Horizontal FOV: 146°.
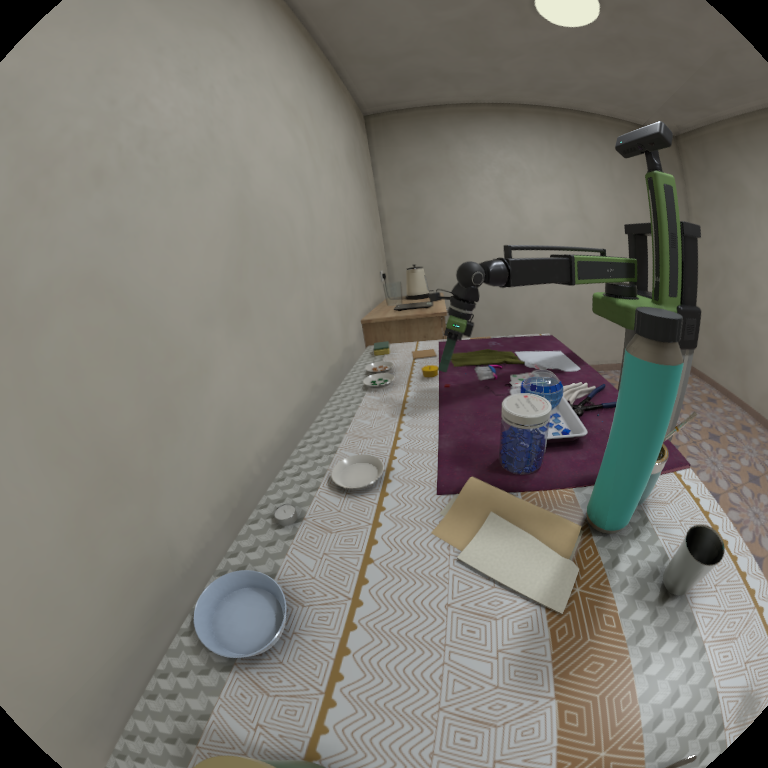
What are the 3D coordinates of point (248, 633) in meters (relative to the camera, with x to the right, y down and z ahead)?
(-0.171, 0.314, 0.261)

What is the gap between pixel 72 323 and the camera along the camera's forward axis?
0.226 m

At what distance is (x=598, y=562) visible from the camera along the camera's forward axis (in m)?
0.282

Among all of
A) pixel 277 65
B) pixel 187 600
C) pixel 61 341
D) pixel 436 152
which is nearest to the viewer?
pixel 61 341

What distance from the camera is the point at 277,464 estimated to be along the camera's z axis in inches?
27.98

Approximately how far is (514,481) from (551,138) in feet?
9.384

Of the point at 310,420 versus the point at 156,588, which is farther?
the point at 310,420

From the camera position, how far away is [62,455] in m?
0.204

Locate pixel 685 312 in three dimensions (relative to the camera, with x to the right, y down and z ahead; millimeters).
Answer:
(1076, -255, 669)

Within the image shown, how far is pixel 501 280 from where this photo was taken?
705 millimetres

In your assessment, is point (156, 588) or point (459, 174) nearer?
point (156, 588)

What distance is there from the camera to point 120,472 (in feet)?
0.954

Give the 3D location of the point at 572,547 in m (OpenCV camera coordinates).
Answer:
(0.251, 0.218, 0.306)

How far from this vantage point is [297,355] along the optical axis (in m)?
0.862

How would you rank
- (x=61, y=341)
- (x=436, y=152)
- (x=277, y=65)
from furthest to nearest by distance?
(x=436, y=152) > (x=277, y=65) > (x=61, y=341)

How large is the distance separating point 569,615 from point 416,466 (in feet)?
1.242

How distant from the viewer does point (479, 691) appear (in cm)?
18.0

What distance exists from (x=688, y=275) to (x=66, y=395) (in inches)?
62.75

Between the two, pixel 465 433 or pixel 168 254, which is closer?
pixel 168 254

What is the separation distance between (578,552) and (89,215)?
2.670 feet

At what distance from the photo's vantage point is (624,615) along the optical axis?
0.651 feet

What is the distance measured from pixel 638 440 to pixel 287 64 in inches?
59.48

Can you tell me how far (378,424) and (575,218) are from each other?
2.578 meters
